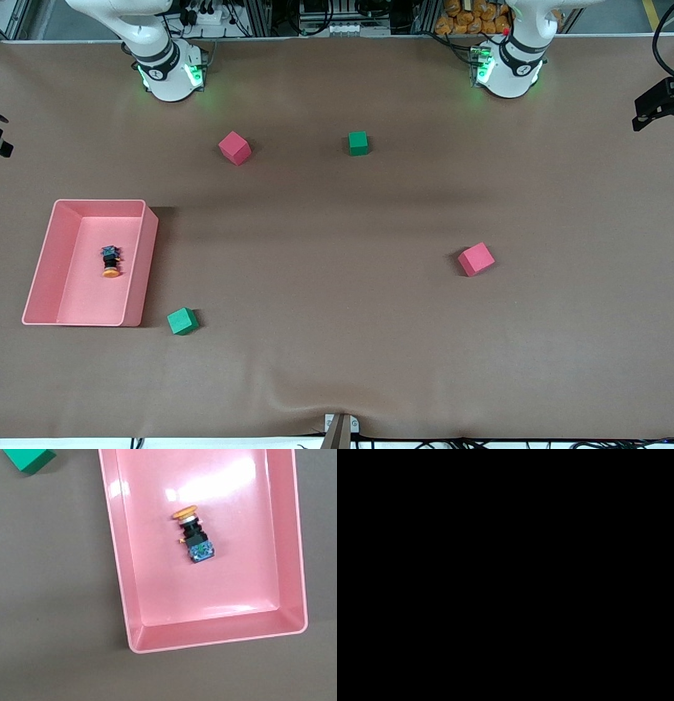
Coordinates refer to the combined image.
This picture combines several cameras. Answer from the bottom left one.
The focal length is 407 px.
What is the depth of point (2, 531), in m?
0.623
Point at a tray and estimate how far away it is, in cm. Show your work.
Location: (294, 533)
Edge pixels: (111, 533), (299, 504)
Size in pixels = √((299 - 111)² + (533 - 504)²) = 190 px
Physical size ≈ 24.6 cm
Depth = focal length · physical size / size in pixels = 407 · 24.6 / 190 = 52.7 cm
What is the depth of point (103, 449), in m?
0.525
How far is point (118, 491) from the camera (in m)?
0.589
